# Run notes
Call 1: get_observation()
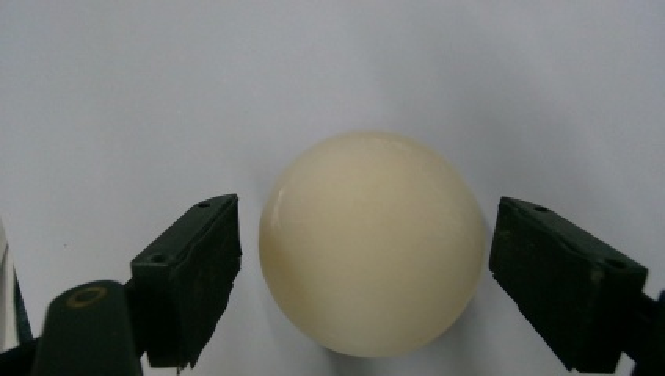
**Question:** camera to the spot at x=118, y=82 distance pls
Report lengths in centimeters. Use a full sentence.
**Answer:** Relative to the camera, the spot at x=118, y=82 sits at a depth of 14.3 cm.

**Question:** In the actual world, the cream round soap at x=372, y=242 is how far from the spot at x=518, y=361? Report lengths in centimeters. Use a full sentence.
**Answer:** distance from the cream round soap at x=372, y=242 to the spot at x=518, y=361 is roughly 7.4 cm

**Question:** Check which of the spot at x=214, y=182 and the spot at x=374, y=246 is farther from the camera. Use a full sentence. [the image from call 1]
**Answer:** Of the spot at x=214, y=182 and the spot at x=374, y=246, the one sitting further away is the spot at x=214, y=182.

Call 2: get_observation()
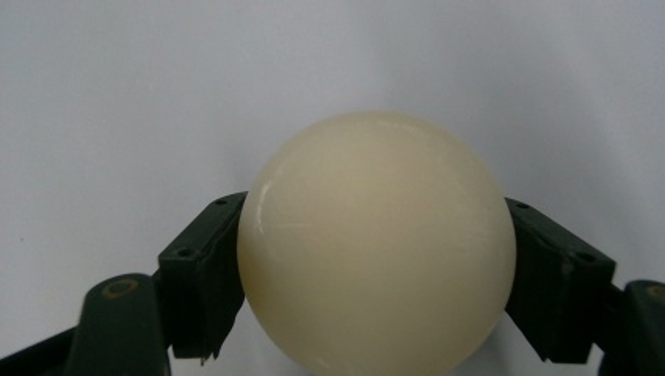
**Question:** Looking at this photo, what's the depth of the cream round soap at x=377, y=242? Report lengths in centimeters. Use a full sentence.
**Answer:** The z-distance from the camera to the cream round soap at x=377, y=242 is 7.2 cm.

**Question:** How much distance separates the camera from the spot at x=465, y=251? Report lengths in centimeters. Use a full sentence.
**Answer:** The estimated depth of the spot at x=465, y=251 from the camera is 7.2 cm.

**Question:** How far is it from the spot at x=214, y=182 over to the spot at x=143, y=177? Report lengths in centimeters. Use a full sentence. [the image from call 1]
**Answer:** Measured in 3D, the distance from the spot at x=214, y=182 to the spot at x=143, y=177 is 3.0 cm.

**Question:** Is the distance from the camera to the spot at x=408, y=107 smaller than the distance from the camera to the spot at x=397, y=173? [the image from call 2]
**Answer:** no

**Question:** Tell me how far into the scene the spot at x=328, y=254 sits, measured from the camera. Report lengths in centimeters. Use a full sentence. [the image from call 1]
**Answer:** Relative to the camera, the spot at x=328, y=254 sits at a depth of 9.6 cm.

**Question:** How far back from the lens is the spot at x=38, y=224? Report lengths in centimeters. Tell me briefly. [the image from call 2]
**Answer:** The spot at x=38, y=224 sits 11.8 cm from the camera.

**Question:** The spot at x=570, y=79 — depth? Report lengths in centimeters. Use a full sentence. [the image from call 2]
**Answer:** The spot at x=570, y=79 appears at a camera distance of 10.7 cm.

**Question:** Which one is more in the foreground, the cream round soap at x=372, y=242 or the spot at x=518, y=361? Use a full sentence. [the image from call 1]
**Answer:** Comparing the cream round soap at x=372, y=242 and the spot at x=518, y=361, the smaller distance from the camera belongs to the cream round soap at x=372, y=242.

